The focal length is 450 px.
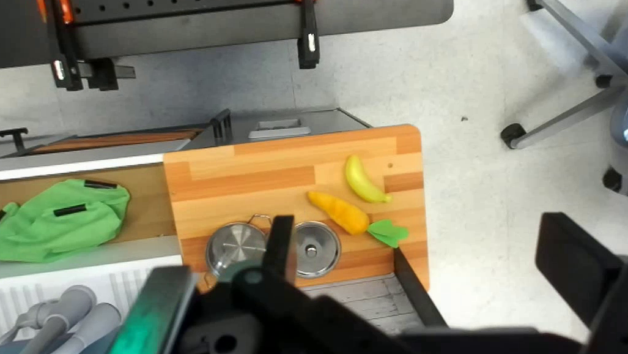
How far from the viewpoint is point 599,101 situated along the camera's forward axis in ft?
3.604

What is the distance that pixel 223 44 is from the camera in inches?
20.39

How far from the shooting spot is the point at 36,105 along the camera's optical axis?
1193mm

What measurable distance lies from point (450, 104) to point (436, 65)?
0.113 meters

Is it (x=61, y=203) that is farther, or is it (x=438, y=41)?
(x=438, y=41)

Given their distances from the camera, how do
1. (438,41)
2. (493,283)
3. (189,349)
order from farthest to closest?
1. (493,283)
2. (438,41)
3. (189,349)

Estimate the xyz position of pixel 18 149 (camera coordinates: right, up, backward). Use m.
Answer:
(-0.614, 0.057, -0.979)

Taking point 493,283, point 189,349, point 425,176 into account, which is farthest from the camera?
point 493,283

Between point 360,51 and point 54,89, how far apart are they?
2.589 ft

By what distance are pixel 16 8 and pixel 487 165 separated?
1139 millimetres

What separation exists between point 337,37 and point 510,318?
1.029 metres

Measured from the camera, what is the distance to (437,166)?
1271 mm

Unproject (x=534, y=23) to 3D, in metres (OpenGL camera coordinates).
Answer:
(0.599, 0.417, -1.188)

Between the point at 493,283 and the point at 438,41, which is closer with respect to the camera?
the point at 438,41

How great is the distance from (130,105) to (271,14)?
0.817 m

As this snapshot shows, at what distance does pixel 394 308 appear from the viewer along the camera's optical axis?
0.636 m

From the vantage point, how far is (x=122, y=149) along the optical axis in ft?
2.613

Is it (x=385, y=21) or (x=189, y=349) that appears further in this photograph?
(x=385, y=21)

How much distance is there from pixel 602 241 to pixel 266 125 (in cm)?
115.0

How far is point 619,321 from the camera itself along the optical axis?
0.081 metres

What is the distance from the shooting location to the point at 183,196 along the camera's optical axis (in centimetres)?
68.7

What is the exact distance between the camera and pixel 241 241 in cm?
70.3

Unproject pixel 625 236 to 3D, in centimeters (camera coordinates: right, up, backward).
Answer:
(98.8, -18.7, -136.2)
